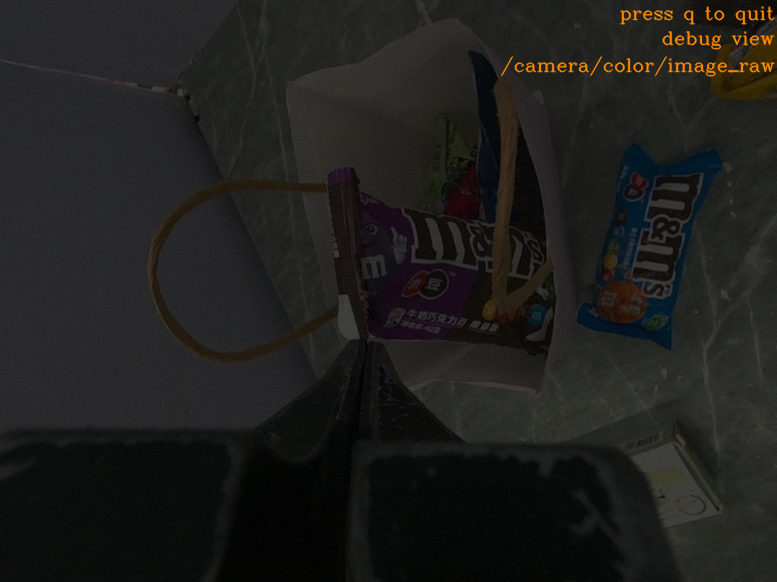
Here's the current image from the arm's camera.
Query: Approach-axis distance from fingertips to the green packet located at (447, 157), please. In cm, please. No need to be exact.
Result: 20 centimeters
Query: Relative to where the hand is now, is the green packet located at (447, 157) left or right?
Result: right
